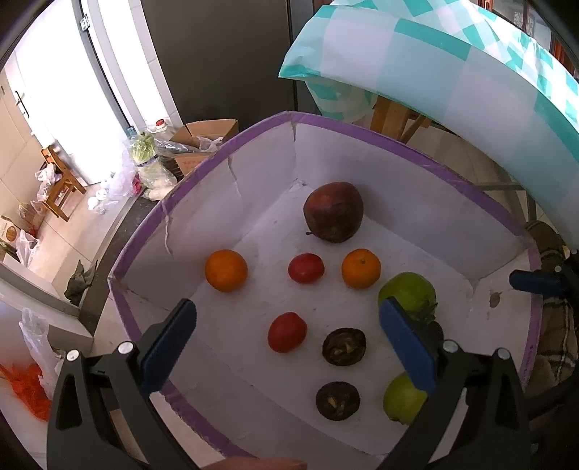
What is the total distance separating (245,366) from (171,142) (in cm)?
91.5

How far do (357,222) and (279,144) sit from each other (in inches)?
4.96

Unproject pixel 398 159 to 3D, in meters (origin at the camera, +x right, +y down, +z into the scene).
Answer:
(0.108, -0.078, 0.193)

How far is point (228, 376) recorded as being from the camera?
18.1 centimetres

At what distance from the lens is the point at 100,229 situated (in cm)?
95.9

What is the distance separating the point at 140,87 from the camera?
2.260 ft

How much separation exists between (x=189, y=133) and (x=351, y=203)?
972 millimetres

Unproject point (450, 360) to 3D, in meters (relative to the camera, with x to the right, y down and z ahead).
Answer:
(0.057, 0.043, 0.054)

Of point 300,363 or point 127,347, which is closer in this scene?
point 127,347

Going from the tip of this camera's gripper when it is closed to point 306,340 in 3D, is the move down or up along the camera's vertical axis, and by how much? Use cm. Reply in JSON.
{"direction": "down", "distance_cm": 7.0}

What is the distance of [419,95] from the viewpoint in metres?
0.119

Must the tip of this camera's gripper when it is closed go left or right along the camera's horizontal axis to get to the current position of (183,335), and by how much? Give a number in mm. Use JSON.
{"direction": "left", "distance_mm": 48}

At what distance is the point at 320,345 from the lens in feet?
0.685

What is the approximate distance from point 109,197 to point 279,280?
137.6 centimetres

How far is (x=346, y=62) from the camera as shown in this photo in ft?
0.461

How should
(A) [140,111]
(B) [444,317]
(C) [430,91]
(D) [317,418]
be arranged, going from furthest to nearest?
(A) [140,111] > (B) [444,317] > (D) [317,418] > (C) [430,91]

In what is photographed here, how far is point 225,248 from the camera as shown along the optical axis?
263 millimetres

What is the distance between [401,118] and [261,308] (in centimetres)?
26.3

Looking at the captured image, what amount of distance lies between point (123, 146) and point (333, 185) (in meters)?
1.336

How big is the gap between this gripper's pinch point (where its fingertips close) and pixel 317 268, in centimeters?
10.4

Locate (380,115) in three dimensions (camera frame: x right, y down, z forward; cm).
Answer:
(10.6, -14.4, 21.6)

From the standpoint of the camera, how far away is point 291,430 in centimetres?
14.9

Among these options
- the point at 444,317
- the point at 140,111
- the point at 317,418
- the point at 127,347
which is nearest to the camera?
the point at 127,347

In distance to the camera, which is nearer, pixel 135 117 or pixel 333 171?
pixel 333 171

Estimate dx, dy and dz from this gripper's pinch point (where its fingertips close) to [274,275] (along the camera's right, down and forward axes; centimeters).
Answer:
(-1.7, 0.7, 12.1)

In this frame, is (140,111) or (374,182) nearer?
(374,182)

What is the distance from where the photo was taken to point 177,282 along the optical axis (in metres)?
0.216
